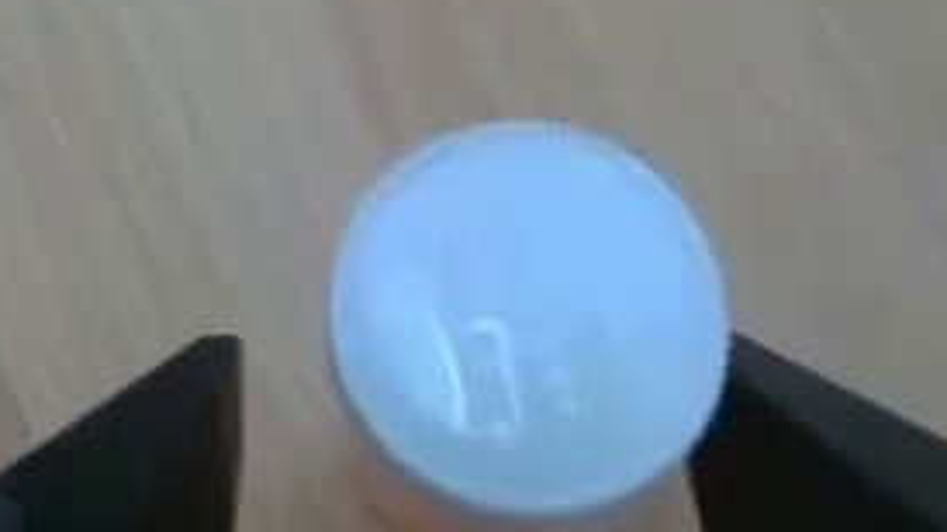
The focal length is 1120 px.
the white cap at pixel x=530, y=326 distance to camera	7.6 centimeters
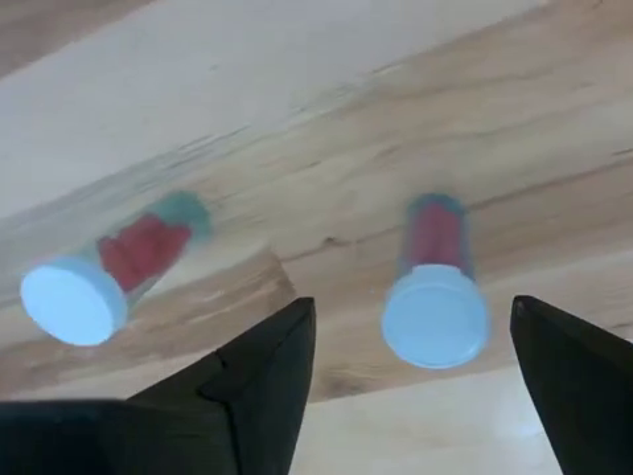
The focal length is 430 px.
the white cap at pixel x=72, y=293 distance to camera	11.2 centimeters
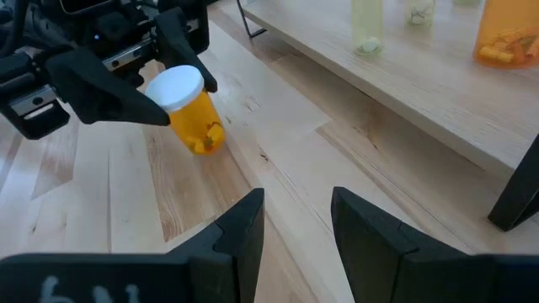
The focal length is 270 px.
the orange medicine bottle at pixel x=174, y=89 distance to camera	19.8 centimeters
